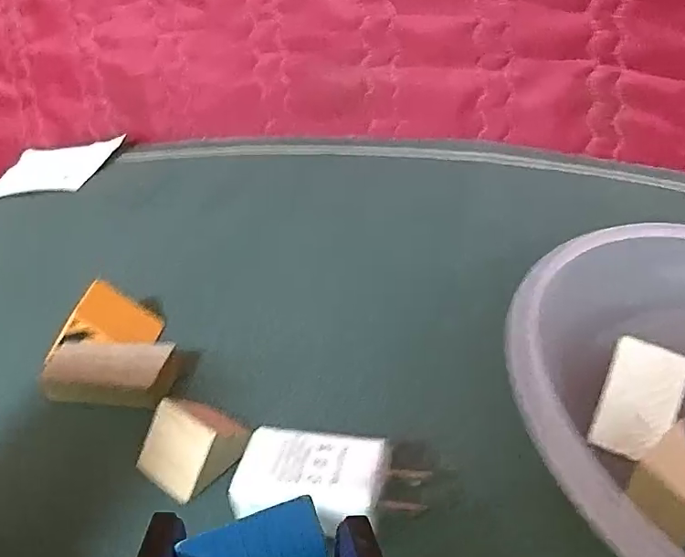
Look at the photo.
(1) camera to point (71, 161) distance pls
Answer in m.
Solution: Around 0.517 m
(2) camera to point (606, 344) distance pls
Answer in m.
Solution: Around 0.229 m
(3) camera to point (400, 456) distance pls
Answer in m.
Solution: Around 0.188 m
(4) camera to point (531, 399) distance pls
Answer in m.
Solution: Around 0.162 m
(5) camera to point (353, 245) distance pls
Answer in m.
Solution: Around 0.322 m
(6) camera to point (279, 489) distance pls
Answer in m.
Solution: Around 0.154 m
